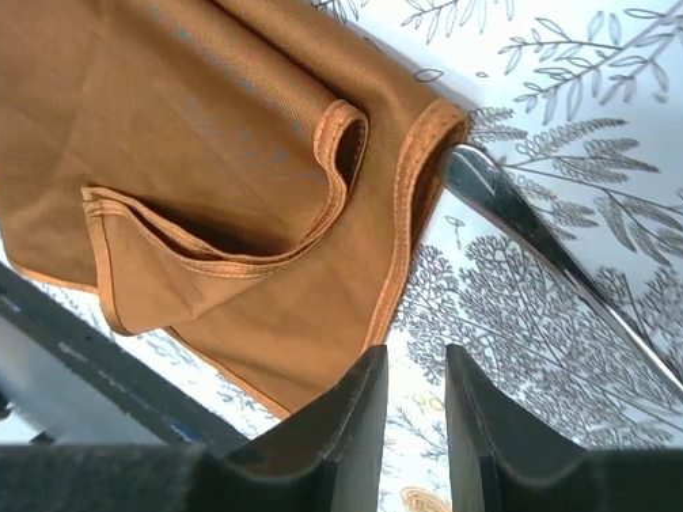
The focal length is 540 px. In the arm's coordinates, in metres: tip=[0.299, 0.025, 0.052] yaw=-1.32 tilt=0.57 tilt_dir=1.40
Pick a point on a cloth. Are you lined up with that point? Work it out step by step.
Cloth: pixel (209, 160)
Going straight down, the gripper lands at: (478, 283)
Offset right in the image: about -0.119 m
Offset up in the image: about 0.017 m
Image right, in the arm's axes = (cos(yaw), sin(yaw)) = (cos(-1.32), sin(-1.32)) = (0.248, -0.969)
Image up, in the arm's axes = (-sin(yaw), cos(yaw)) = (0.969, 0.248)
Move = offset right * image right + offset up * image up = -0.119 * (0.248, -0.969) + 0.017 * (0.969, 0.248) = (-0.013, 0.120) m
Goal = tip + move = (0.299, 0.025) + (-0.013, 0.120) = (0.286, 0.145) m
Length of the move = sqrt((-0.013)^2 + 0.120^2) = 0.121 m
Lined up (within 0.02 m)? 0.121 >= 0.02, so no
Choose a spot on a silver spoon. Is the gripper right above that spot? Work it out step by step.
Silver spoon: pixel (475, 177)
Going straight down, the gripper lands at: (478, 283)
Offset right in the image: about -0.003 m
Offset up in the image: about 0.038 m
Image right, in the arm's axes = (cos(yaw), sin(yaw)) = (cos(-1.32), sin(-1.32)) = (0.248, -0.969)
Image up, in the arm's axes = (-sin(yaw), cos(yaw)) = (0.969, 0.248)
Move = offset right * image right + offset up * image up = -0.003 * (0.248, -0.969) + 0.038 * (0.969, 0.248) = (0.036, 0.012) m
Goal = tip + move = (0.299, 0.025) + (0.036, 0.012) = (0.335, 0.037) m
Length of the move = sqrt(0.036^2 + 0.012^2) = 0.038 m
Lined up (within 0.02 m)? 0.038 >= 0.02, so no
